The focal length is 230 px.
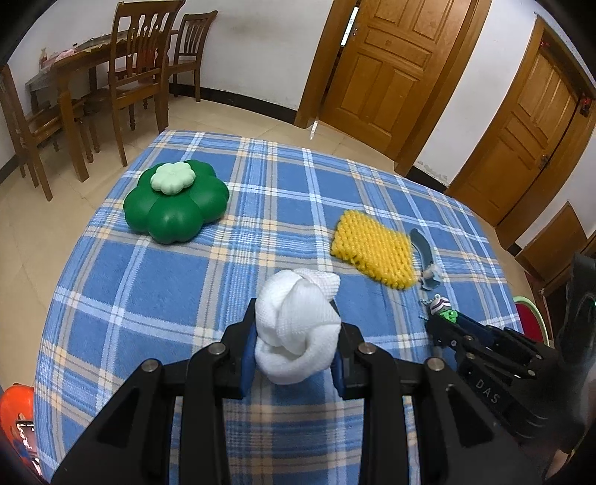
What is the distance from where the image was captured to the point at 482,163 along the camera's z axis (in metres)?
1.385

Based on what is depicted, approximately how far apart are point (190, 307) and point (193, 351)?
31 mm

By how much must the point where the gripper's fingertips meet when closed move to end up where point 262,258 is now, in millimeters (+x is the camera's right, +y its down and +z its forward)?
(-26, -26, 51)

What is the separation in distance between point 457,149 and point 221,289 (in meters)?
1.838

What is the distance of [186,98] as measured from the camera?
1724mm

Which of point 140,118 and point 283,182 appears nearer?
point 283,182

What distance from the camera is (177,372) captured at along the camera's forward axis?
6.5cm

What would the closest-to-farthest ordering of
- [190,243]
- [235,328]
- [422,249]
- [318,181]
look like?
1. [235,328]
2. [190,243]
3. [422,249]
4. [318,181]

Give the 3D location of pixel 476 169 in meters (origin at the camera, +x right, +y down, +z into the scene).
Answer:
(1.579, -0.671, 1.450)

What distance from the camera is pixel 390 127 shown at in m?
1.608

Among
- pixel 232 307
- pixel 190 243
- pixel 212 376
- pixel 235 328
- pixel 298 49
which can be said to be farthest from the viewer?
pixel 298 49

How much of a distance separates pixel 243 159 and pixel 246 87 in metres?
1.838

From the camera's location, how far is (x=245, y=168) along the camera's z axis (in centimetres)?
24.8

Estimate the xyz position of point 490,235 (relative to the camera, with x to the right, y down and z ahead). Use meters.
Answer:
(1.822, -0.107, 1.571)

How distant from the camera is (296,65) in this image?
51.83 inches

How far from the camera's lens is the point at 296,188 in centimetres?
24.7

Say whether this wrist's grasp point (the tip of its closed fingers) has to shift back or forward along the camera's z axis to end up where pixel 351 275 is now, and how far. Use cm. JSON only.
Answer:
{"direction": "forward", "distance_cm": 6.1}

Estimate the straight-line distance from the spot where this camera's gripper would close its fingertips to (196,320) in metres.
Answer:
0.068

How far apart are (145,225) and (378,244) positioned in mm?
202

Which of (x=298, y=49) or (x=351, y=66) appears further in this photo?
(x=351, y=66)

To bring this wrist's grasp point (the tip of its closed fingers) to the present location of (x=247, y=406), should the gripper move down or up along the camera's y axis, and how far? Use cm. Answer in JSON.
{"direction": "down", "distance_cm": 6.2}

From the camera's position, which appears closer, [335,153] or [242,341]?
[242,341]

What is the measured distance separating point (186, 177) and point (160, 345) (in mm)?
128

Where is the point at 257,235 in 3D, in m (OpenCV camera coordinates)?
(-0.032, -0.010, 0.194)

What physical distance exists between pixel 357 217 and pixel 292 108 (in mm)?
1762

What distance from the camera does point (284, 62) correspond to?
4.352 feet

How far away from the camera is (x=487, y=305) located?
212 mm
